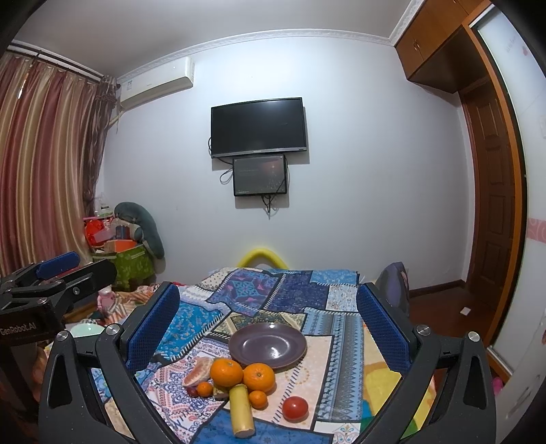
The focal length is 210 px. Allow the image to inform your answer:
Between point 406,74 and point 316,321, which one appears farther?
point 406,74

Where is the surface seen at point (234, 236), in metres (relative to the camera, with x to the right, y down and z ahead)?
(-0.250, 0.077, 1.667)

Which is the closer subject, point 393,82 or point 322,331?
point 322,331

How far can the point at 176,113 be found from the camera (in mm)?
1592

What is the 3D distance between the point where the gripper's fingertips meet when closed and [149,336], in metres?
0.08

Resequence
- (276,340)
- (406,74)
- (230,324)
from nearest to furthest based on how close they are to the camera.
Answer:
(276,340), (230,324), (406,74)

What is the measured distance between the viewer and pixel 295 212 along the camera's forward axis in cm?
158.4

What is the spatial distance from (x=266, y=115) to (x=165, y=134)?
0.94 m

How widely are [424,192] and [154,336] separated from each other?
77.52 inches

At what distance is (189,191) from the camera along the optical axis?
1.67 metres

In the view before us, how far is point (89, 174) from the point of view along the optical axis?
1.52m

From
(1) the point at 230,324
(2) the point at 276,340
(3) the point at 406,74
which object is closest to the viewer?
(2) the point at 276,340

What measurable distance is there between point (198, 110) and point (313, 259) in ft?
5.19

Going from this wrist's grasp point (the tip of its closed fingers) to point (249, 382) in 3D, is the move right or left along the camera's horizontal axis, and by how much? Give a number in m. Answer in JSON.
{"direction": "left", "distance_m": 0.033}

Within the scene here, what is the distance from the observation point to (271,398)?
12.13 inches

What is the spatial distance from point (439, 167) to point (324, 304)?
1717mm

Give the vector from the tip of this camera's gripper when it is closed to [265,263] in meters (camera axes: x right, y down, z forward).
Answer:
(-0.010, 0.254, 1.513)

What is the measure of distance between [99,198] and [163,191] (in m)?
0.81

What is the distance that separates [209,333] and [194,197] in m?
1.33

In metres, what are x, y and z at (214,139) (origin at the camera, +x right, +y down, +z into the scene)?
(-0.399, -0.669, 1.505)

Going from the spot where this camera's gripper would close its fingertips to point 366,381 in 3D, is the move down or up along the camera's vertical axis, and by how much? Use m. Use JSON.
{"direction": "down", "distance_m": 0.289}

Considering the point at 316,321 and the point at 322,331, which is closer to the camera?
the point at 322,331

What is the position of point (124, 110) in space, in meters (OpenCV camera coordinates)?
(-1.558, -1.268, 1.659)

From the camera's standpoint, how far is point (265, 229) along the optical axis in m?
1.63

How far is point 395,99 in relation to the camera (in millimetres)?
1337

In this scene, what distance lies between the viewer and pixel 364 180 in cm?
148.2

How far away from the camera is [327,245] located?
1.59 metres
